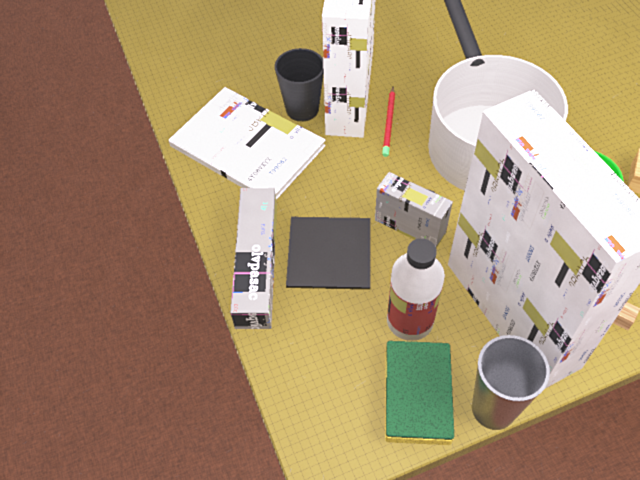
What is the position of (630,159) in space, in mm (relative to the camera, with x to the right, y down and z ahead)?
(427, -111, 1008)

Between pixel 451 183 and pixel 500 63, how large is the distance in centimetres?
17.7

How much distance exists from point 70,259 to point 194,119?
0.888m

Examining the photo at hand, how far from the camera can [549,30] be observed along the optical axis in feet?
3.788

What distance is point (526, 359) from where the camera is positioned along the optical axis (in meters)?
0.754

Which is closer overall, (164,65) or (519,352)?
(519,352)

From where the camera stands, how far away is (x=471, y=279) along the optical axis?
0.873 m

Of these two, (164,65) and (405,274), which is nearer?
(405,274)

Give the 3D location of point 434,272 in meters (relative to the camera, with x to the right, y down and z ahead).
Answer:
(0.120, 0.034, 0.769)

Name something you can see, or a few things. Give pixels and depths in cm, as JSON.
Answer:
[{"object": "tile", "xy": [329, 253], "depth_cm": 92.9}]

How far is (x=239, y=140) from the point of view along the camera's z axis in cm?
102.7

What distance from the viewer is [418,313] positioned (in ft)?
2.650

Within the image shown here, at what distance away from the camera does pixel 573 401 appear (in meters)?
0.821

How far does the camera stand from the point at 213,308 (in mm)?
1711

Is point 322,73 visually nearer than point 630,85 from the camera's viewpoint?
Yes

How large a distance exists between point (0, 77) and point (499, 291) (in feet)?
6.017

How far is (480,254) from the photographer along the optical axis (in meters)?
0.823

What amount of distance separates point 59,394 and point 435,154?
1.052 meters
